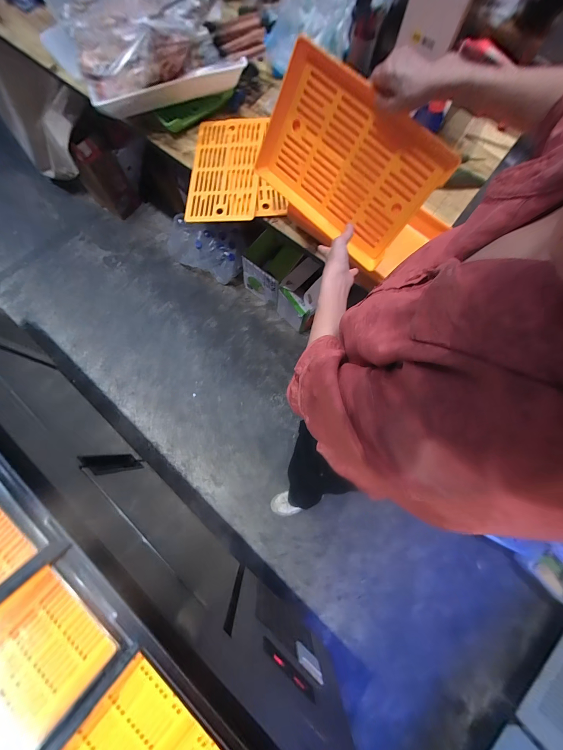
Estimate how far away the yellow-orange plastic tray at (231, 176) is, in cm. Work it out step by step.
Opposite edges: (233, 118), (219, 222)
True span ≈ 28.1 cm
Apparent span = √((233 − 219)² + (222 − 118)²) = 105 px
Focal length ≈ 280 px
Depth = focal length × true span / apparent span = 280 × 28.1 / 105 = 74.9 cm
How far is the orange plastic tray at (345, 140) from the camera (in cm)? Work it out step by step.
Opposite edges: (291, 55), (448, 180)
True span ≈ 38.0 cm
Apparent span = √((448 − 291)² + (180 − 55)²) = 201 px
Depth = focal length × true span / apparent span = 280 × 38.0 / 201 = 52.9 cm
